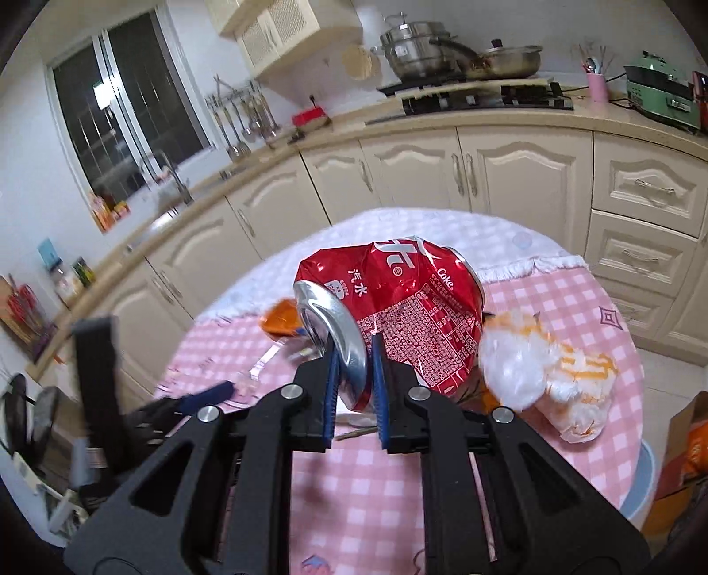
What's the distance to the point at [132, 187] from the camera position? Answer: Close to 44.9 inches.
Along the viewing direction, how far away is the point at [259, 93]? Answer: It's 58.2 inches away.
Find the real distance, not the image one, between the point at [548, 285] and the point at [551, 316]. Answer: Roughly 1.6 inches.
